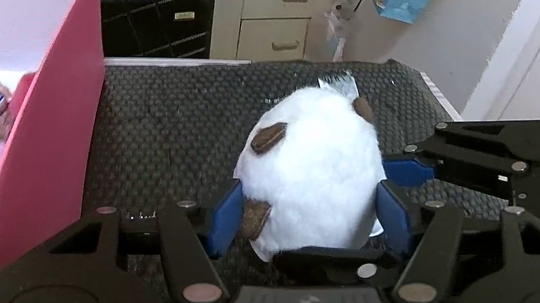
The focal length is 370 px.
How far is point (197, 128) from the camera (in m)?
0.276
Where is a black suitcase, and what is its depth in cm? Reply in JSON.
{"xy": [154, 12], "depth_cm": 76.2}
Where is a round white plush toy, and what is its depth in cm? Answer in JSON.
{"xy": [309, 169], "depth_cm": 14.4}
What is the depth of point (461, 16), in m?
0.766
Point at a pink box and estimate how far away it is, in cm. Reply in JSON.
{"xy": [12, 16], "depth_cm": 22.4}
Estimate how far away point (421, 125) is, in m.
0.346
